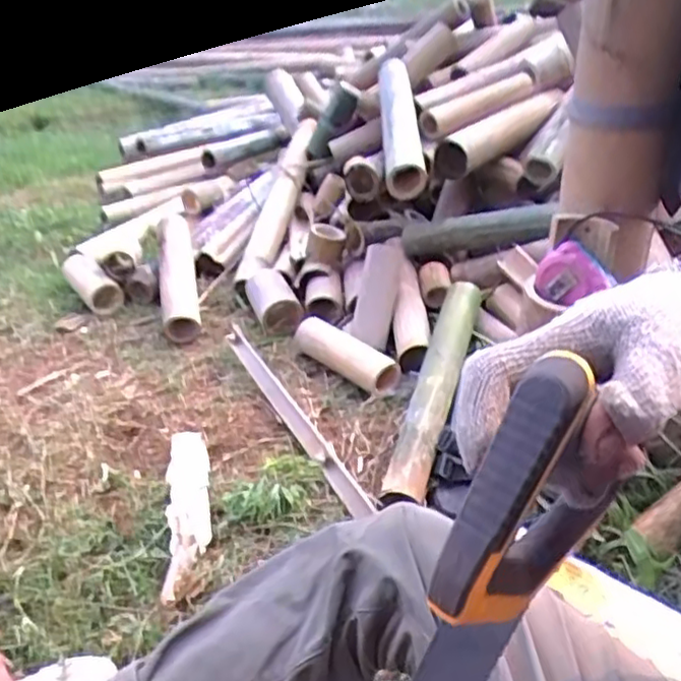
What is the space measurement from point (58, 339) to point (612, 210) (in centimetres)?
106.8

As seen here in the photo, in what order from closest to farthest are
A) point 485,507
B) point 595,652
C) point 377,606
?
point 485,507 → point 595,652 → point 377,606

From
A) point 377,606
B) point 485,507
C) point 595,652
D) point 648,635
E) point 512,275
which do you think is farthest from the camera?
point 512,275

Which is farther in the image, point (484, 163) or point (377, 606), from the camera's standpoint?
point (484, 163)

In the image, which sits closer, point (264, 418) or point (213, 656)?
point (213, 656)

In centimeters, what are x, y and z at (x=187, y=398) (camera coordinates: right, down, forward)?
(-25.0, 9.5, 112.2)

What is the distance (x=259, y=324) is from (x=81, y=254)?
0.60 m

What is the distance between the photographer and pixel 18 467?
1.01 m

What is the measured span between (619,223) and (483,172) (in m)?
0.66

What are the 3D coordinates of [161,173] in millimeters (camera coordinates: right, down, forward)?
(-663, -618, 2540)

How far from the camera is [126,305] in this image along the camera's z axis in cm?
144.8

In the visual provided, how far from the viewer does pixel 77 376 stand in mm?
1223

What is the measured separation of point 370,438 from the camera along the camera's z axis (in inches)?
40.25

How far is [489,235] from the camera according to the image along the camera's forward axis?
49.65 inches

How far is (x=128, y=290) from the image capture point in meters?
1.48

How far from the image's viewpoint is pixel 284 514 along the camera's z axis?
0.91m

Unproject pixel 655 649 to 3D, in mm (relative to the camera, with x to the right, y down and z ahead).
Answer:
(339, 333, 740)

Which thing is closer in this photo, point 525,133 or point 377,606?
point 377,606

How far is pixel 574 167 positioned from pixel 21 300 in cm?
126.1

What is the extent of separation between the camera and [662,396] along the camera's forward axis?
29.9 centimetres

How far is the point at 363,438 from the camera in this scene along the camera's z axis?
1.02 metres

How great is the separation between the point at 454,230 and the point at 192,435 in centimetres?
61.1

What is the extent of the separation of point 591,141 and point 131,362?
35.24 inches
